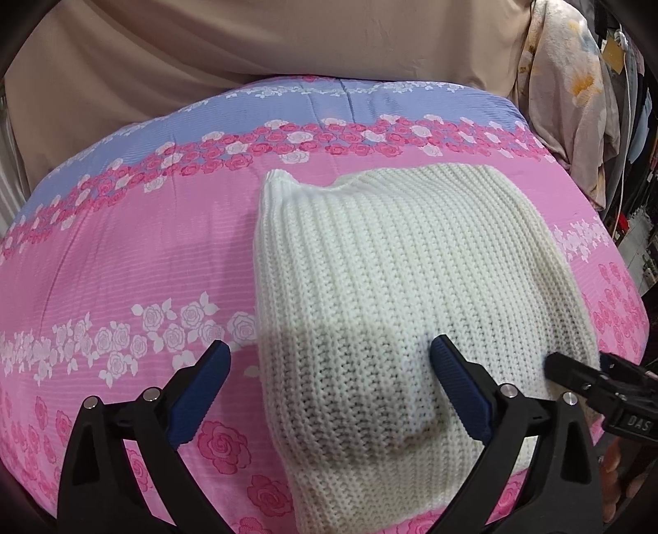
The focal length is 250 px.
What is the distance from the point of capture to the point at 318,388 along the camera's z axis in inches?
3.84

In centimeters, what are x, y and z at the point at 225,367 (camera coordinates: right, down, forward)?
(-4.6, 4.5, 10.2)

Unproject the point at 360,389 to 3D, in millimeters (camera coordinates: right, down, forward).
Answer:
(14, 50, 96)

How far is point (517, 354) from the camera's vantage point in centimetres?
10.3

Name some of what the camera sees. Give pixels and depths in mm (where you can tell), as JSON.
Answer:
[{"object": "blue band", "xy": [329, 98]}, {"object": "cream knitted sweater", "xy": [391, 267], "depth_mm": 125}, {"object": "floral cloth", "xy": [576, 95]}, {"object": "beige curtain", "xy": [246, 37]}, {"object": "pink rose-print bedspread", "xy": [123, 255], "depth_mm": 204}]

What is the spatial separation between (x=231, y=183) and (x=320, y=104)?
249 mm

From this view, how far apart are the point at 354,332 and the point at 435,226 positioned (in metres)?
0.083

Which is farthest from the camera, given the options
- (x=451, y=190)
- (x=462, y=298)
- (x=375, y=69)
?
(x=375, y=69)

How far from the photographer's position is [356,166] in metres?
0.280

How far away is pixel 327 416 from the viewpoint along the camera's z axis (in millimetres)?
92

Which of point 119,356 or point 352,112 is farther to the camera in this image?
point 352,112

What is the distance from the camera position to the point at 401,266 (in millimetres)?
126

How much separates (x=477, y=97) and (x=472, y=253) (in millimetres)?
564

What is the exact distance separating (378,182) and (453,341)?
0.127m

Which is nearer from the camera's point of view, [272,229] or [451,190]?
[272,229]

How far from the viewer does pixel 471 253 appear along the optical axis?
135mm

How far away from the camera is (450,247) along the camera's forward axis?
135 mm

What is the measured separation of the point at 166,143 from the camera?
1.066ft
